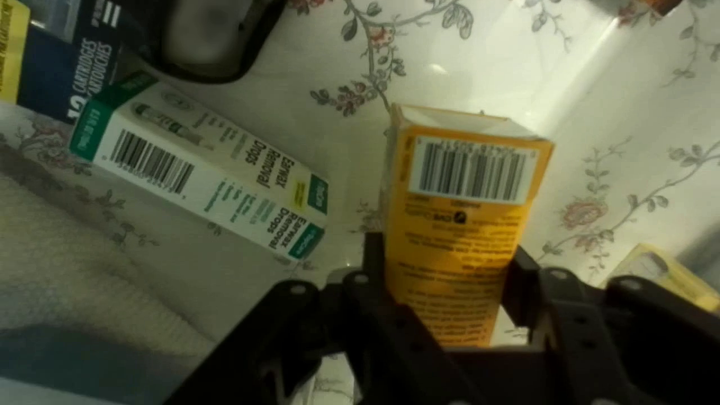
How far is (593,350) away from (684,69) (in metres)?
0.185

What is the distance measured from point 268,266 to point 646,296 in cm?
18.7

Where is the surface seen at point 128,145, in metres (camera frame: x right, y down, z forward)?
(-0.092, -0.023, 0.161)

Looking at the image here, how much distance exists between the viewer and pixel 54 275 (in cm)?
18.8

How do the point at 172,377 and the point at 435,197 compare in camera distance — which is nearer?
the point at 435,197

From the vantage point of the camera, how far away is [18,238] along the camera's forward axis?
0.607ft

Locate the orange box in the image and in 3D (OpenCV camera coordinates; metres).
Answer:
[463,225], at (0.033, 0.006, 0.134)

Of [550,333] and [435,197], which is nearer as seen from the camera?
[550,333]

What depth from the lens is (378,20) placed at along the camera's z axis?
0.187m

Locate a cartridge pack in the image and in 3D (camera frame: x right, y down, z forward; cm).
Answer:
(61, 62), at (-12.4, -5.9, 17.0)

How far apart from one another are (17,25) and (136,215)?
0.097 m

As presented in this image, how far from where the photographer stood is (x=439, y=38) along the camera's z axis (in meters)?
0.192

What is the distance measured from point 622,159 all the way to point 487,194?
0.140 metres

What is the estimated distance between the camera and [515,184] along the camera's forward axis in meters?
0.129

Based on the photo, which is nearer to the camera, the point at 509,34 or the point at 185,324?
the point at 509,34

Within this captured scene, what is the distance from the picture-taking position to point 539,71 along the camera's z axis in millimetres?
201

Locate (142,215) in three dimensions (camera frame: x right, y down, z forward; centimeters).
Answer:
(-11.8, 0.5, 22.1)

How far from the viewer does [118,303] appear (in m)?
0.208

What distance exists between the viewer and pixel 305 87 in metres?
0.200
